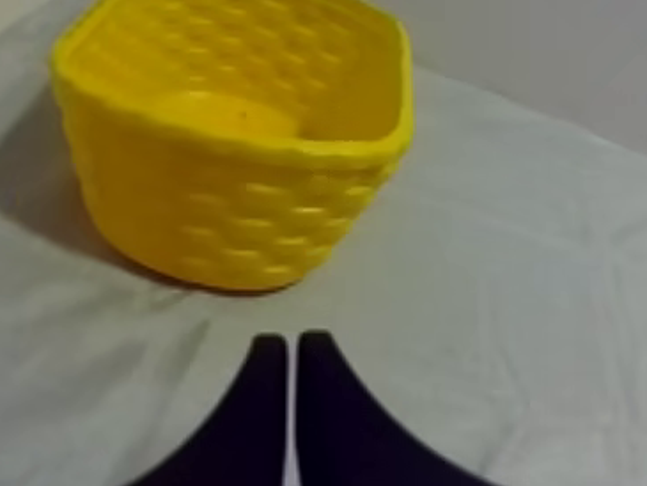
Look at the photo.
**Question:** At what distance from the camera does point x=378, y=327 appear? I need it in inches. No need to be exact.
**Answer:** ~16in

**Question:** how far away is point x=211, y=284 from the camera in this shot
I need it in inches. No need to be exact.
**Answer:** ~15in

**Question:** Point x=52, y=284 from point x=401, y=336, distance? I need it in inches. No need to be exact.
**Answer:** ~8in

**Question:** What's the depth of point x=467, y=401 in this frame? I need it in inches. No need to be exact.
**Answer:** ~15in

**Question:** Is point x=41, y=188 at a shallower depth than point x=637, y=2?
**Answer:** Yes

